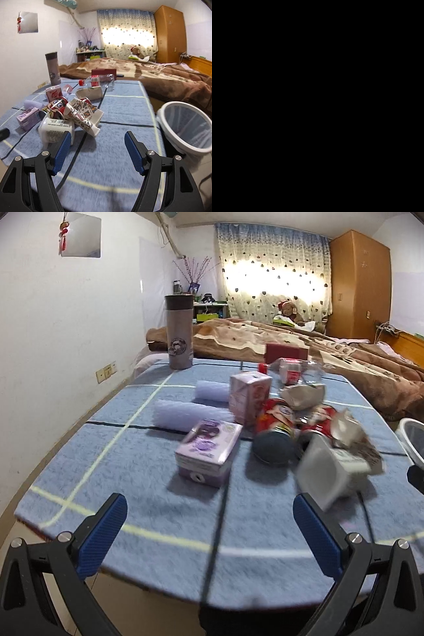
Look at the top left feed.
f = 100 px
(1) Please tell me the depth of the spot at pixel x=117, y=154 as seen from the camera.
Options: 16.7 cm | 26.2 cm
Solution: 16.7 cm
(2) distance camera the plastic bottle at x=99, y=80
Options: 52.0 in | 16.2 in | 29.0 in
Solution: 16.2 in
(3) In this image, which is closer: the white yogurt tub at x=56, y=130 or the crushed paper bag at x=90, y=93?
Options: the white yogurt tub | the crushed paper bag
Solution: the white yogurt tub
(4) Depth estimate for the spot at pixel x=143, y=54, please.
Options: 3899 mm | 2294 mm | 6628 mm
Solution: 2294 mm
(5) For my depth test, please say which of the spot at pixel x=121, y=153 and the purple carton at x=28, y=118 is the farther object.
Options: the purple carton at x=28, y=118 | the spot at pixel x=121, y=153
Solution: the purple carton at x=28, y=118
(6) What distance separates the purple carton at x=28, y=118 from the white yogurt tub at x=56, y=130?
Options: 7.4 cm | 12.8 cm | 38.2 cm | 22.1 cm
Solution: 12.8 cm
